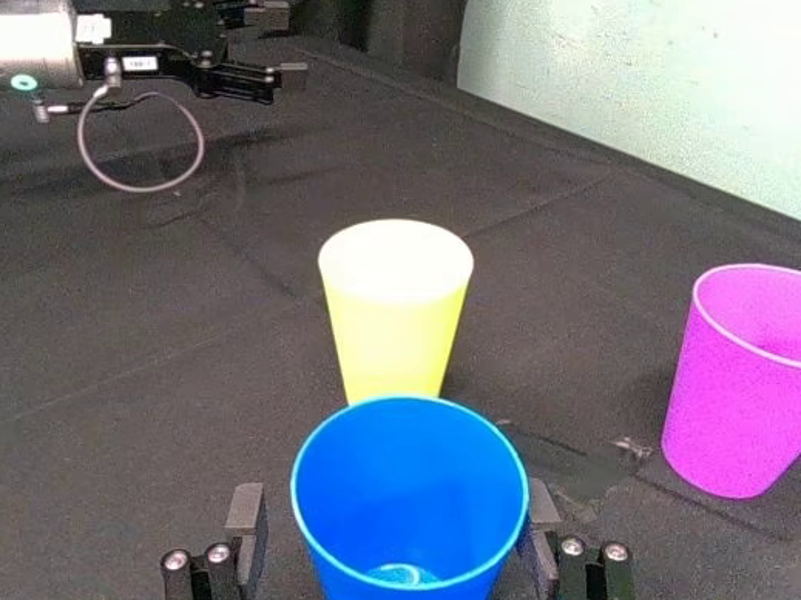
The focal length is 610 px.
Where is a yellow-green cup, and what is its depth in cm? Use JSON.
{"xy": [397, 275], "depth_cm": 27.9}
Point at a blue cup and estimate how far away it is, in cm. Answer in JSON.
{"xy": [411, 491], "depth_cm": 21.2}
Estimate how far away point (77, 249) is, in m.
0.425
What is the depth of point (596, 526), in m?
0.243
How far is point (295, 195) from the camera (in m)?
0.483
